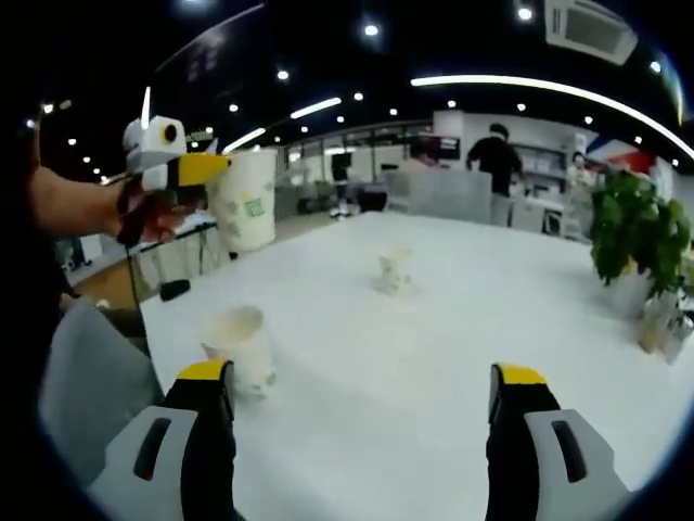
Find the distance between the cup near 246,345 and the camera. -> About 17.4cm
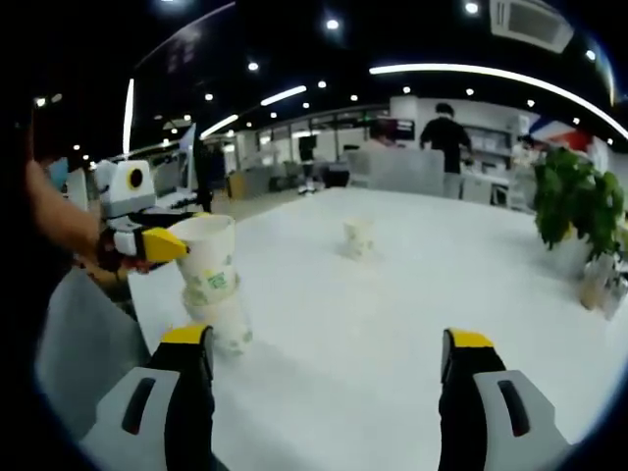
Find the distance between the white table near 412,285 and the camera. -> About 33.9cm
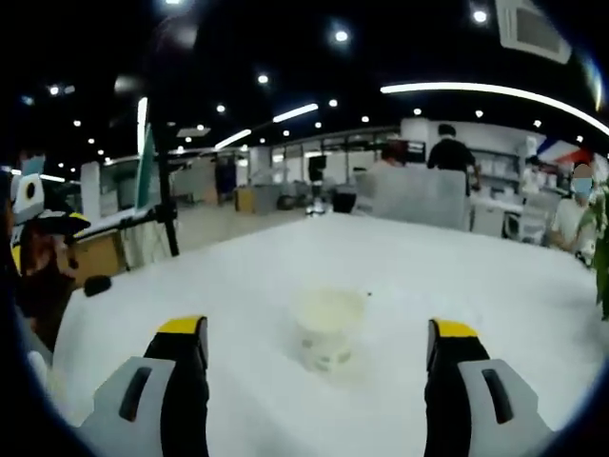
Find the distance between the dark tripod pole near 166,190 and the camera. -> About 54.8cm
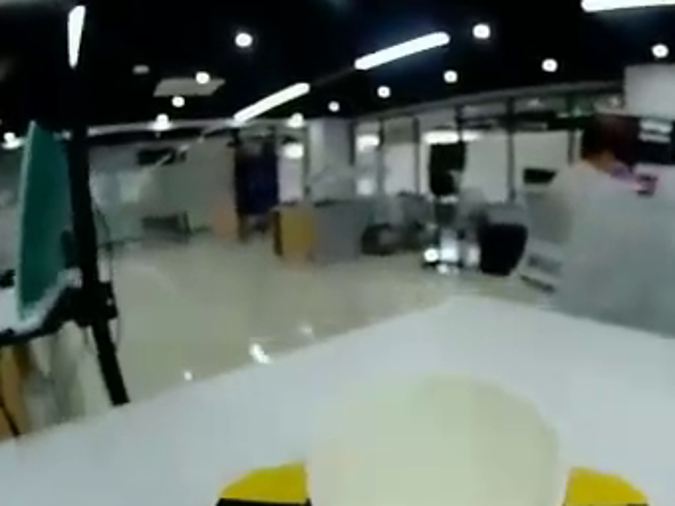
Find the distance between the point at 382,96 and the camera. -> About 582.7cm
